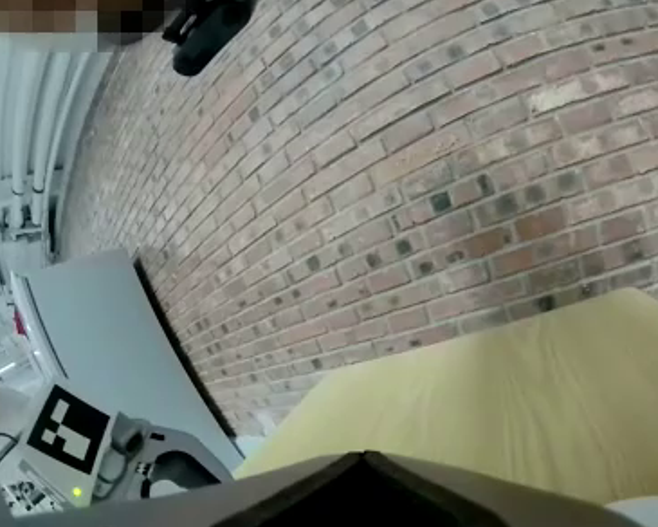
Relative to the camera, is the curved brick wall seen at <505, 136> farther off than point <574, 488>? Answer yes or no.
yes
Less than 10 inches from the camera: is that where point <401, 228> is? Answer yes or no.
no
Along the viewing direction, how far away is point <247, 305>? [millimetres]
966 millimetres
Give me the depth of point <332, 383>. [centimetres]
51.4 centimetres
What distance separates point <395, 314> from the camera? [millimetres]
690 millimetres
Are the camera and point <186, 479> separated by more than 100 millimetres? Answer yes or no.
yes
